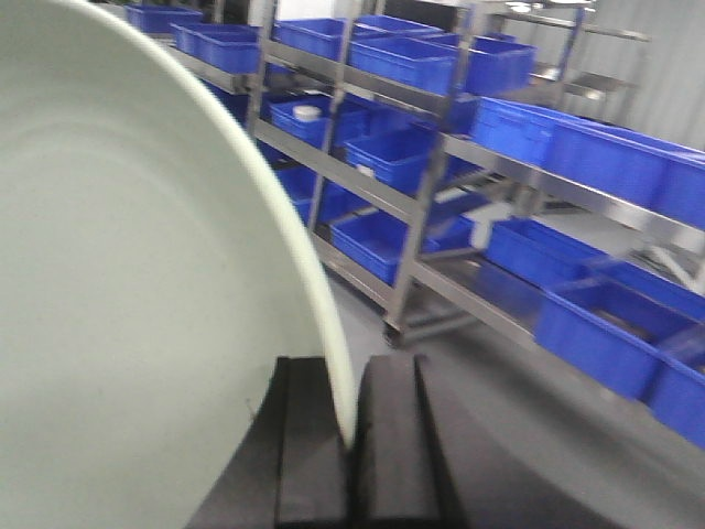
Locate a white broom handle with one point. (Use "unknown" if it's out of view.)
unknown

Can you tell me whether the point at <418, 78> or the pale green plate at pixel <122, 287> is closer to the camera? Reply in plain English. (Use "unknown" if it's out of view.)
The nearer one is the pale green plate at pixel <122, 287>.

